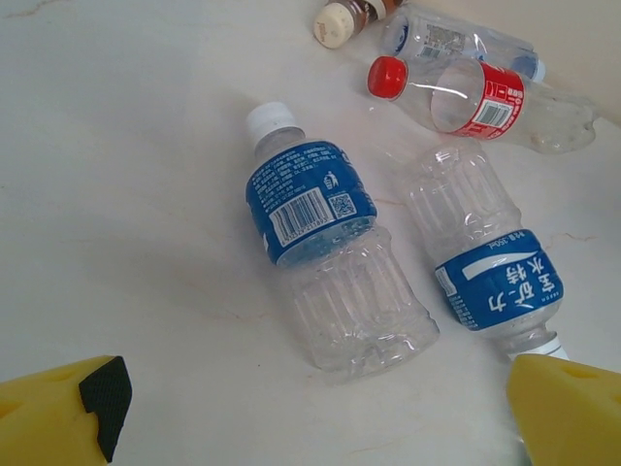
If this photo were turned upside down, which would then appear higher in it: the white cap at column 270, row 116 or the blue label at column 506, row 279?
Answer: the blue label
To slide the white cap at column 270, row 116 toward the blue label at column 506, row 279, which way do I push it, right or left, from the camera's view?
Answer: right
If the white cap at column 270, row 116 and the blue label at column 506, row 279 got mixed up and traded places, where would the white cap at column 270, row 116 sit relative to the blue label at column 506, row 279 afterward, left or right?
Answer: right
